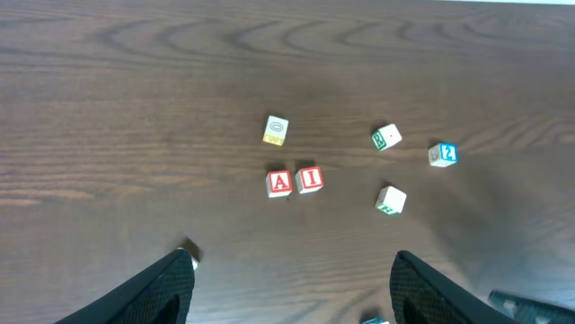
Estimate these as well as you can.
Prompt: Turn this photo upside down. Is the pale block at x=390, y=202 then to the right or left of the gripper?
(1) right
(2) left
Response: (2)

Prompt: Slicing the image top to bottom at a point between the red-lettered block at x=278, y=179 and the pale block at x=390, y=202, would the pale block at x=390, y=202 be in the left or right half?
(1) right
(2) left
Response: (1)

